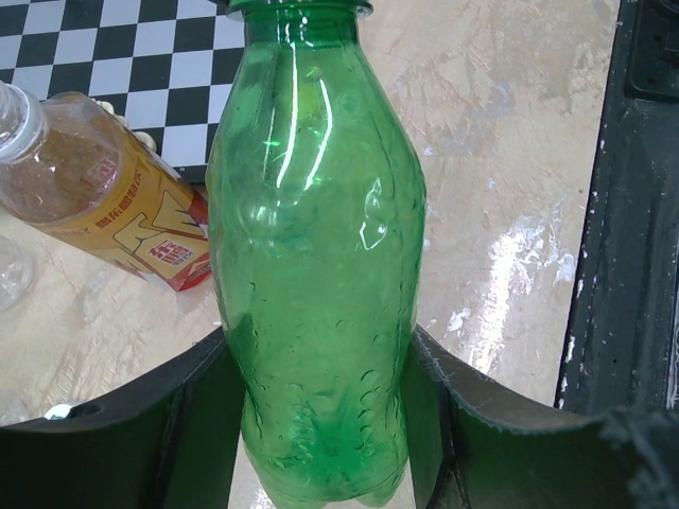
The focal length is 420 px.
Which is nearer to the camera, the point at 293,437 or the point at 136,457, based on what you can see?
the point at 136,457

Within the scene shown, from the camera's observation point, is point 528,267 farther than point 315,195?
Yes

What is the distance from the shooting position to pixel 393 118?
0.313 ft

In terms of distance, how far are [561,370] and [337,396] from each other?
228 millimetres

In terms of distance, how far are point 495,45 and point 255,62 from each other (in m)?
0.33

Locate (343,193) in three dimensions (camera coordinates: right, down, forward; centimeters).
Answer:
(-0.1, -1.3, 8.6)

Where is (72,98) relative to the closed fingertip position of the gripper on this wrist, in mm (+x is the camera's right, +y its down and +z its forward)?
(-116, -97, 37)

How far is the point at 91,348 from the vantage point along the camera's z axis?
0.30m

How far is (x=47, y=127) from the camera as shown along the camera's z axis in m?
0.16

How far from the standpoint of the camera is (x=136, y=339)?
0.30 meters

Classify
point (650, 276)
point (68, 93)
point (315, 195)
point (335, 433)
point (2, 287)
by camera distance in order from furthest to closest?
point (2, 287) > point (650, 276) > point (68, 93) > point (335, 433) > point (315, 195)

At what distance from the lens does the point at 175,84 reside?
0.34 m

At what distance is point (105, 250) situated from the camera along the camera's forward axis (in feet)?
0.70

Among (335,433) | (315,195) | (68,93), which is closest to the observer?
(315,195)

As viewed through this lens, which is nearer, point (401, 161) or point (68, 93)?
point (401, 161)

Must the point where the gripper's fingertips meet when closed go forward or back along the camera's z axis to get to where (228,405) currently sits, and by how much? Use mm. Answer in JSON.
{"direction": "back", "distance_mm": 35}

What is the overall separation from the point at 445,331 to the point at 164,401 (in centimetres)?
23.4

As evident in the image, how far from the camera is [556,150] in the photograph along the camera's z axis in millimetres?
315

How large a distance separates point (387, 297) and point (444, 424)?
1.20 inches

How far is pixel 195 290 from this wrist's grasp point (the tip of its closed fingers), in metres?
0.19

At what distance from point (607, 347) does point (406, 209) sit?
247 mm

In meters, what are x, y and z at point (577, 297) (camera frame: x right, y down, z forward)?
(0.159, 0.027, 0.282)

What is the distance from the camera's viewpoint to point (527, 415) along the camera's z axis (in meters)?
0.07

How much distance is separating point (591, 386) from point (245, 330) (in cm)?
25.6

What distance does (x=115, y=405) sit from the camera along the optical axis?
0.07 metres

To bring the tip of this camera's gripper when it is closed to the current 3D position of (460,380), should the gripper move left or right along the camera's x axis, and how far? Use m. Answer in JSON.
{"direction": "right", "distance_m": 0.033}

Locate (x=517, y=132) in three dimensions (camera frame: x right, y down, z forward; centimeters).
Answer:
(13.4, -9.9, 32.2)
